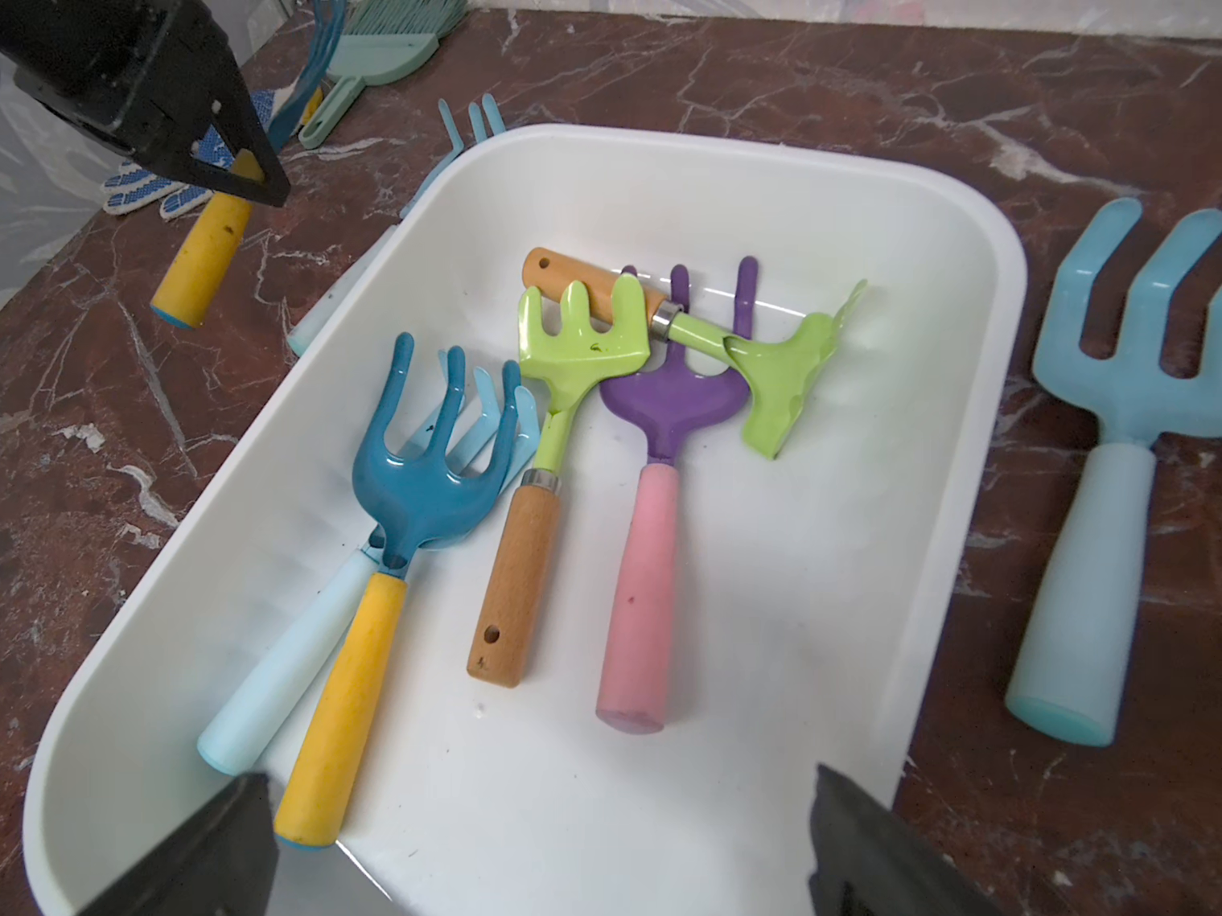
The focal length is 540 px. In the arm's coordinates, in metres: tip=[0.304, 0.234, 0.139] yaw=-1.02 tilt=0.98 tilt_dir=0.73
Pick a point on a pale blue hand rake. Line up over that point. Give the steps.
Pale blue hand rake: at (1070, 671)
Going straight down, the gripper lands at: (623, 797)
Offset right in the picture ≈ 0.146 m
Offset up in the picture ≈ 0.033 m
Picture right, in the arm's axes = (cos(yaw), sin(yaw)) = (cos(-1.02), sin(-1.02)) = (0.523, -0.852)
Picture up, in the arm's axes = (-sin(yaw), cos(yaw)) = (0.852, 0.523)
Move = offset right * picture right + offset up * picture up = 0.146 * (0.523, -0.852) + 0.033 * (0.852, 0.523) = (0.104, -0.107) m
Goal = tip + move = (0.304, 0.234) + (0.104, -0.107) = (0.408, 0.127) m
Length of the move = sqrt(0.104^2 + (-0.107)^2) = 0.149 m
Already lined up (within 0.02 m)? 0.149 >= 0.02, so no
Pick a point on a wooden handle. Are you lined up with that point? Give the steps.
Wooden handle: at (512, 601)
Going straight down, the gripper lands at: (623, 797)
Offset right in the picture ≈ -0.039 m
Offset up in the picture ≈ 0.067 m
Picture right, in the arm's axes = (cos(yaw), sin(yaw)) = (cos(-1.02), sin(-1.02)) = (0.523, -0.852)
Picture up, in the arm's axes = (-sin(yaw), cos(yaw)) = (0.852, 0.523)
Move = offset right * picture right + offset up * picture up = -0.039 * (0.523, -0.852) + 0.067 * (0.852, 0.523) = (0.037, 0.068) m
Goal = tip + move = (0.304, 0.234) + (0.037, 0.068) = (0.341, 0.302) m
Length of the move = sqrt(0.037^2 + 0.068^2) = 0.077 m
Lined up (within 0.02 m)? 0.077 >= 0.02, so no
